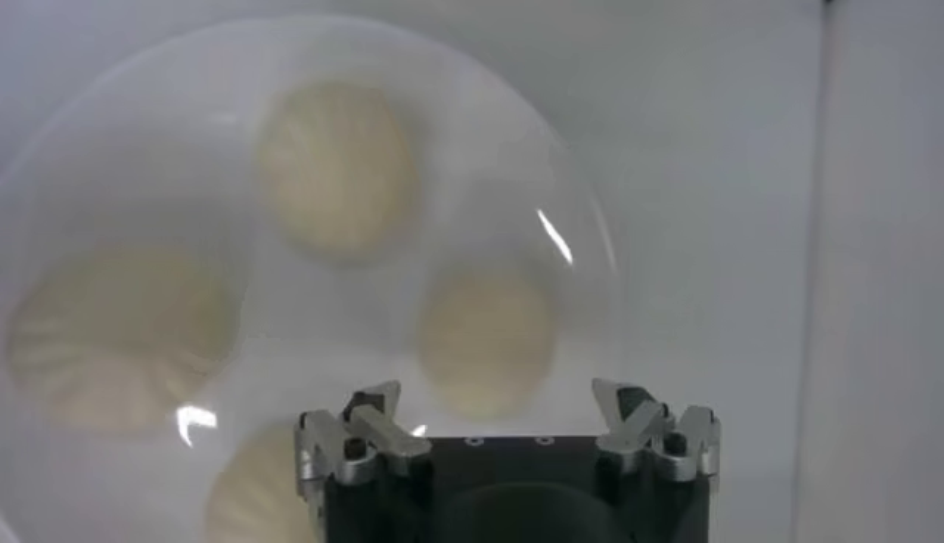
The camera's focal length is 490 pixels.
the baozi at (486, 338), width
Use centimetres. 7.9cm
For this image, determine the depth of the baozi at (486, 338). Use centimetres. It's about 27.8cm away.
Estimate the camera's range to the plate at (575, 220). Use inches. About 11.0in from the camera.
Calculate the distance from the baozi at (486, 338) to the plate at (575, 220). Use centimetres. Looks like 8.4cm.
